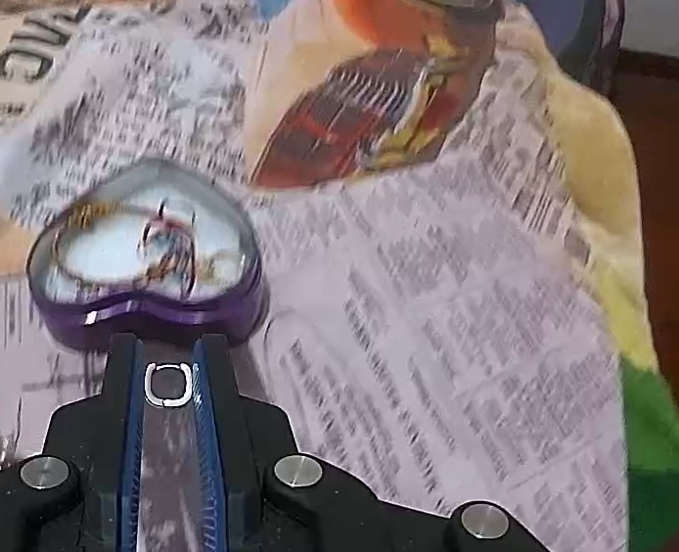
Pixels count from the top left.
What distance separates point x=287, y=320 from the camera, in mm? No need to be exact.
roughly 260 mm
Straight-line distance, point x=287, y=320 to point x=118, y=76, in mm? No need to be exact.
roughly 185 mm
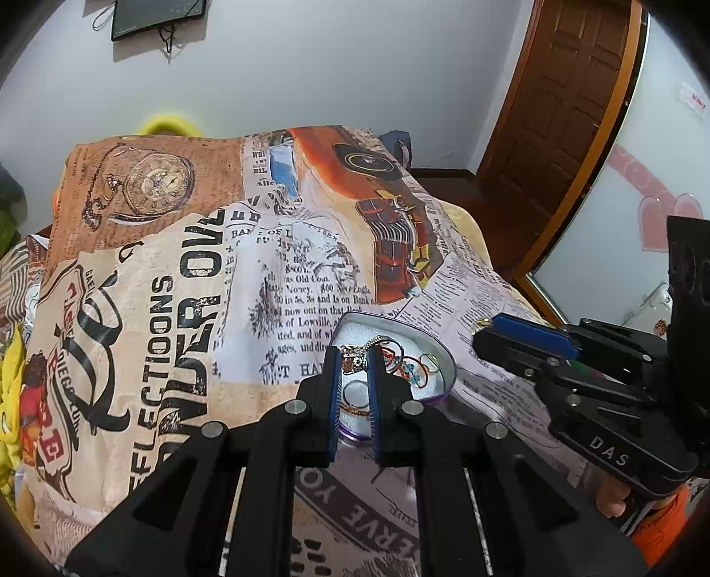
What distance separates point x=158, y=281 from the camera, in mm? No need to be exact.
roughly 197 mm
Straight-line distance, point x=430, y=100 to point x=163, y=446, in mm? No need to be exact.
roughly 1786 mm
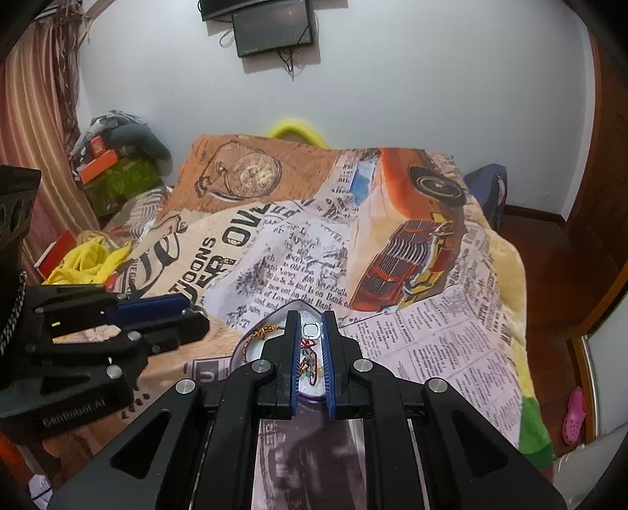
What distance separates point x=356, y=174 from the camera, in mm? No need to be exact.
roughly 576 mm
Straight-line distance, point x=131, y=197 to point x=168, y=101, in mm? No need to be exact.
roughly 689 mm
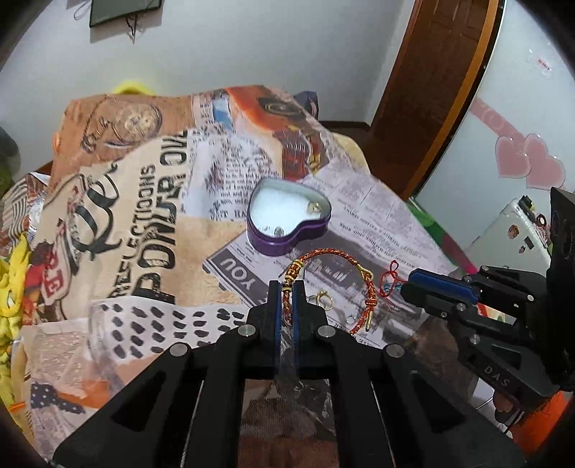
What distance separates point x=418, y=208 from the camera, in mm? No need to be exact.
roughly 1164 mm
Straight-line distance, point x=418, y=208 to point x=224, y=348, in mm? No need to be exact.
roughly 1374 mm
